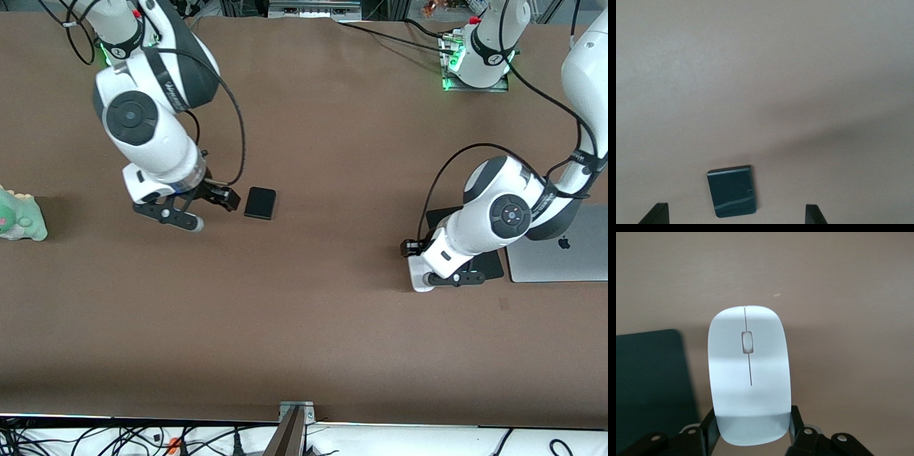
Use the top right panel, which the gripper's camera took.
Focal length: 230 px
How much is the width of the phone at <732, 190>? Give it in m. 0.074 metres
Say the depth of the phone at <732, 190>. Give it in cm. 38.9 centimetres
